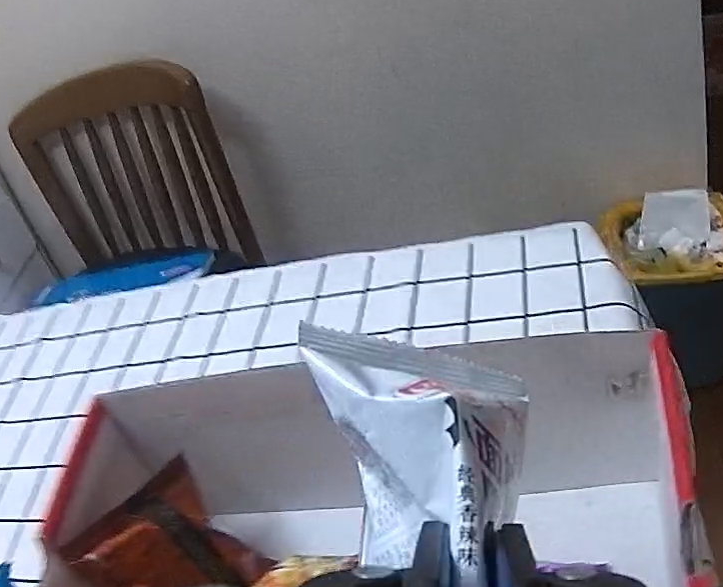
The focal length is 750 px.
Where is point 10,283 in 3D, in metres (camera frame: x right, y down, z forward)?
(-0.663, -0.031, 1.296)

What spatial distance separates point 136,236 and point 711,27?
212.5 centimetres

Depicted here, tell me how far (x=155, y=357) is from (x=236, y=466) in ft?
0.645

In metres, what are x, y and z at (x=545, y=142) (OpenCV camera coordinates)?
(0.302, -0.258, 1.212)

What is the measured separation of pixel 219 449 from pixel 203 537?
54mm

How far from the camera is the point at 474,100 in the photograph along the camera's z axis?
1.176 meters

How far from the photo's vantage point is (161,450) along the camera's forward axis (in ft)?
1.237

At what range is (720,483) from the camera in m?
1.101

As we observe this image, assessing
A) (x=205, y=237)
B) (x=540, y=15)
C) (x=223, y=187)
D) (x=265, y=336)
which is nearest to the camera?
(x=265, y=336)

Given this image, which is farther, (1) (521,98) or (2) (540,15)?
(1) (521,98)

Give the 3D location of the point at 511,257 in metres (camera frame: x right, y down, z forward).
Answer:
(0.104, -0.026, 0.513)

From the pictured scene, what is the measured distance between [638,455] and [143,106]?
1.051m

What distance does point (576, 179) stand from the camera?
124.9 centimetres

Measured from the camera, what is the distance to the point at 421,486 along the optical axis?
0.129 meters

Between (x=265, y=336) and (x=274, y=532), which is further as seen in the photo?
(x=265, y=336)

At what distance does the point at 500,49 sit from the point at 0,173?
93.7cm

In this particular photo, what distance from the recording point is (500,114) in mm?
1187

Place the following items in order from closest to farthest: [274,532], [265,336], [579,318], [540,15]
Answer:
[274,532] < [579,318] < [265,336] < [540,15]

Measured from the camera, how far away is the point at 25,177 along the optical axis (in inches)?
52.00

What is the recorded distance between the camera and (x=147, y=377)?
0.534 meters

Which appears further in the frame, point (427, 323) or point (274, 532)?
point (427, 323)

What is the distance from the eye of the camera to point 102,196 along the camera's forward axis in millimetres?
1321

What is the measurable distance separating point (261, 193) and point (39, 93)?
0.454 metres
